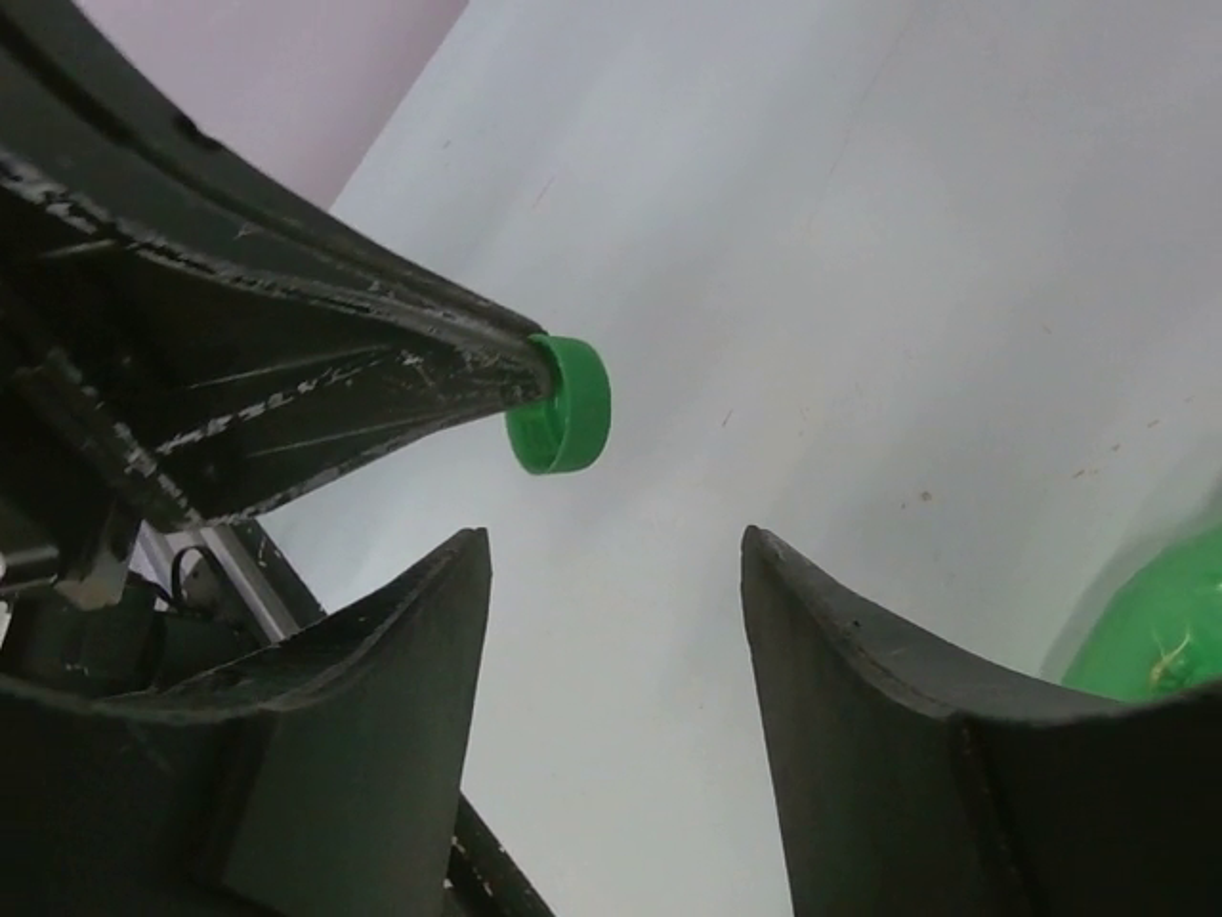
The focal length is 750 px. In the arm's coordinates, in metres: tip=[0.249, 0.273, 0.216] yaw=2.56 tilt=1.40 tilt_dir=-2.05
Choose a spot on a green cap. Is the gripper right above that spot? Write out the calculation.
Green cap: pixel (558, 434)
Going straight down, the gripper lands at: (873, 697)
Gap right in the image ~ -0.009 m
Gap up in the image ~ 0.024 m
Image right, in the arm's axes = (cos(yaw), sin(yaw)) = (cos(2.56), sin(2.56)) = (-0.836, 0.549)
Image up, in the arm's axes = (-sin(yaw), cos(yaw)) = (-0.549, -0.836)
Move = gap right * image right + gap up * image up = -0.009 * (-0.836, 0.549) + 0.024 * (-0.549, -0.836) = (-0.006, -0.025) m
New position = tip + move = (0.249, 0.273) + (-0.006, -0.025) = (0.243, 0.248) m
Length of the move = sqrt((-0.006)**2 + (-0.025)**2) = 0.026 m
Lined up (within 0.02 m)? 0.026 >= 0.02, so no
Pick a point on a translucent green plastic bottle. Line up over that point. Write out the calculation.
Translucent green plastic bottle: pixel (1156, 639)
Going straight down, the gripper lands at: (873, 697)
Gap right in the image ~ 0.098 m
Gap up in the image ~ 0.004 m
Image right, in the arm's axes = (cos(yaw), sin(yaw)) = (cos(2.56), sin(2.56)) = (-0.836, 0.549)
Image up, in the arm's axes = (-sin(yaw), cos(yaw)) = (-0.549, -0.836)
Move = gap right * image right + gap up * image up = 0.098 * (-0.836, 0.549) + 0.004 * (-0.549, -0.836) = (-0.084, 0.050) m
New position = tip + move = (0.249, 0.273) + (-0.084, 0.050) = (0.165, 0.323) m
Length of the move = sqrt((-0.084)**2 + 0.050**2) = 0.098 m
Lined up before moving (within 0.02 m)? 0.098 >= 0.02, so no
